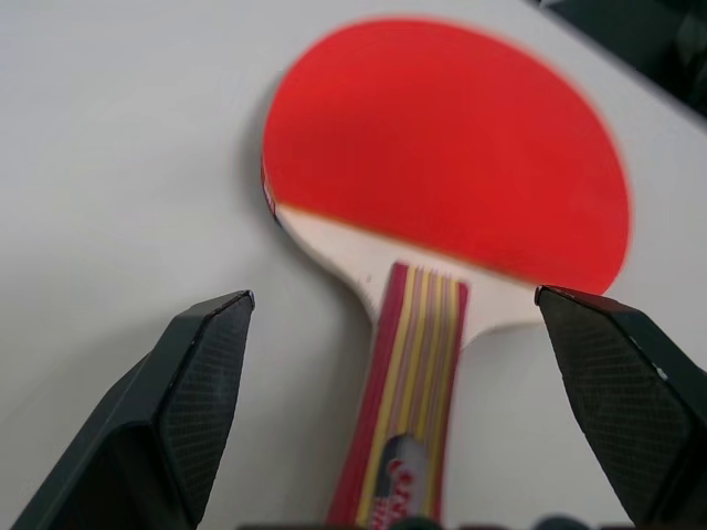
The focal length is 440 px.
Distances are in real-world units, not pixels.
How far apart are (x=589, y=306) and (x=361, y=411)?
0.064 m

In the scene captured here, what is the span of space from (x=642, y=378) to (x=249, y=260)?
13.0 cm

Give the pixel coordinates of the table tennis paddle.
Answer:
[453,166]

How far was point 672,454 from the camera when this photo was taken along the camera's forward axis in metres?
0.062

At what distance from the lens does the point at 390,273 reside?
0.466 feet

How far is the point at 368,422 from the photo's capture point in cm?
11.7

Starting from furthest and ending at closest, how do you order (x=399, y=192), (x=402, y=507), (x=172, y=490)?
(x=399, y=192), (x=402, y=507), (x=172, y=490)

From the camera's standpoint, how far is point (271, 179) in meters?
0.151

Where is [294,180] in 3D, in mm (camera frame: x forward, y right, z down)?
(153, -18, -30)

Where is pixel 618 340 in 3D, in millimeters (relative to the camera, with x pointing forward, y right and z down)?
(73, 46, 13)

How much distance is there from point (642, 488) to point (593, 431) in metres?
0.014

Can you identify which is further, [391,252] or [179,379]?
[391,252]

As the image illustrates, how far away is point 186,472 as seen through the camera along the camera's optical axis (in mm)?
67

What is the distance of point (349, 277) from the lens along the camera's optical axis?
5.52 inches

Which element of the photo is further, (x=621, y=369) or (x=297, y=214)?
(x=297, y=214)

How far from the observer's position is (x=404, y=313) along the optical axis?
0.132 meters

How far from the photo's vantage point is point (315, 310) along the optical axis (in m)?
0.162

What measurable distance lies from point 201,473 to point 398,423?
0.061 metres
